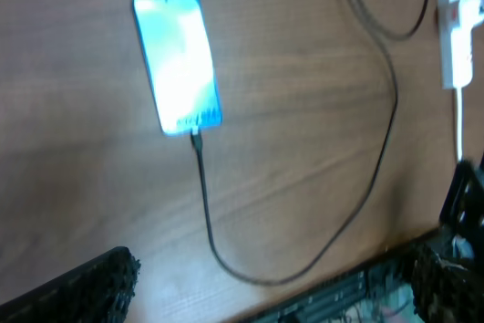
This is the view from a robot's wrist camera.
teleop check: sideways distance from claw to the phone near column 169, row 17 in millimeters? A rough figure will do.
Left 128mm
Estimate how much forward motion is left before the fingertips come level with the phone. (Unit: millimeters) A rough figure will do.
311mm
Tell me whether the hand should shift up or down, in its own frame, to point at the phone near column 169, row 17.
Up
